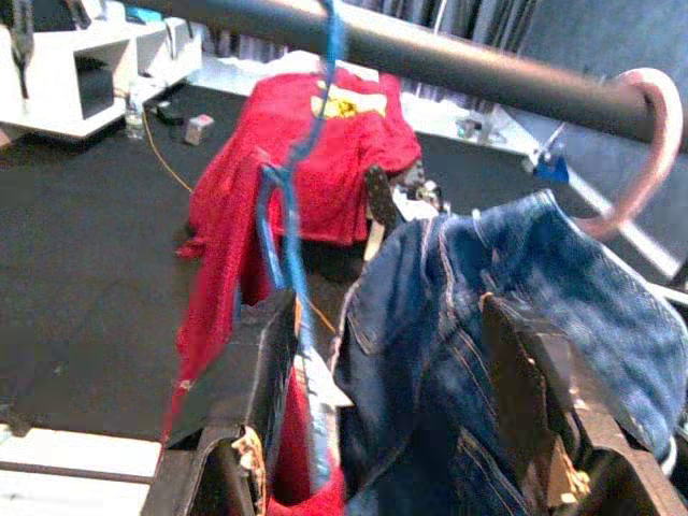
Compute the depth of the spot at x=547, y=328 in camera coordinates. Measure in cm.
8.3 centimetres
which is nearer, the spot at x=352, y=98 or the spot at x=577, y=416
the spot at x=577, y=416
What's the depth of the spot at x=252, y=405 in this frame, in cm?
6.8 centimetres
